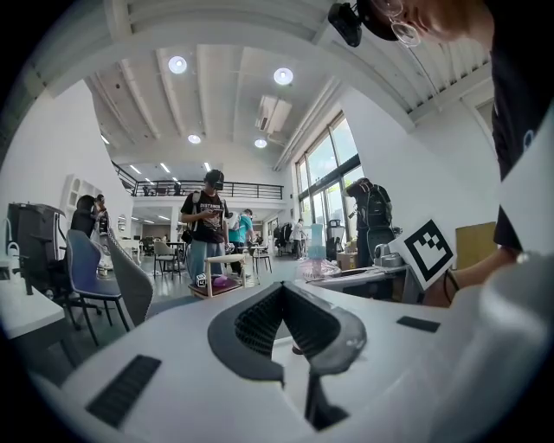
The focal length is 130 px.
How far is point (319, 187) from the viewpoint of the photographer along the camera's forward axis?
4.308 m

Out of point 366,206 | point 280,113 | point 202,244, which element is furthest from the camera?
point 280,113

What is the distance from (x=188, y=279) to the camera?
2.146 m

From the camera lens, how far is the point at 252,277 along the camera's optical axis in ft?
8.130

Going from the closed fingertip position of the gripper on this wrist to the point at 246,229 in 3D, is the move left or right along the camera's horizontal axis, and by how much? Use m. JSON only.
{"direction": "left", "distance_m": 0.672}

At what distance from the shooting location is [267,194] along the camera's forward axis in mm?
6373

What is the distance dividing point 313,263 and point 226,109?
247.77 inches

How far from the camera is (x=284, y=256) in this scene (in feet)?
17.625

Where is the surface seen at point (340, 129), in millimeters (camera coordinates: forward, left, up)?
(3341, -1891, 2742)

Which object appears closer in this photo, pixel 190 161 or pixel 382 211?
pixel 382 211

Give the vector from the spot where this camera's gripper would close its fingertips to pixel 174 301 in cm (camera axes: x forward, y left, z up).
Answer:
(45.7, 62.2, -43.6)

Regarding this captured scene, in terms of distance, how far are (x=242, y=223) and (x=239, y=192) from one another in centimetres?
381.7

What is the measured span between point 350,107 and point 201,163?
641.1cm

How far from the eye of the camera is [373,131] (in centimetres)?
202.0

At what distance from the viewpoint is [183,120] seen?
413.9cm

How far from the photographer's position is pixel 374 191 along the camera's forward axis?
1211 mm

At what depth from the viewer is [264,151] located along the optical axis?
6331mm

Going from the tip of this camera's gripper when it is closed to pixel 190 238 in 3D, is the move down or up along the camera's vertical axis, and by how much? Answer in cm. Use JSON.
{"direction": "down", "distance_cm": 13.5}

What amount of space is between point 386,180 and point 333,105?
2873 millimetres

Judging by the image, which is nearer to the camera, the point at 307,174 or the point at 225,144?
the point at 307,174

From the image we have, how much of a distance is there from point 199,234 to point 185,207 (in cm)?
29.2

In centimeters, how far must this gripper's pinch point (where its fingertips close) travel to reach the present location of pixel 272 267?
352.3

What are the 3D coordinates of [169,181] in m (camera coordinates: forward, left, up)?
(5.046, 5.245, 1.778)

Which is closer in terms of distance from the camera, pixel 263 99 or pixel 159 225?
pixel 263 99

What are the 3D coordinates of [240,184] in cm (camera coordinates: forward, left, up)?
(597.3, 184.4, 160.5)

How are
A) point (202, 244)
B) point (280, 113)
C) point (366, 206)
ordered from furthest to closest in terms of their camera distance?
point (280, 113), point (366, 206), point (202, 244)

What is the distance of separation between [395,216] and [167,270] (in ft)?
15.337
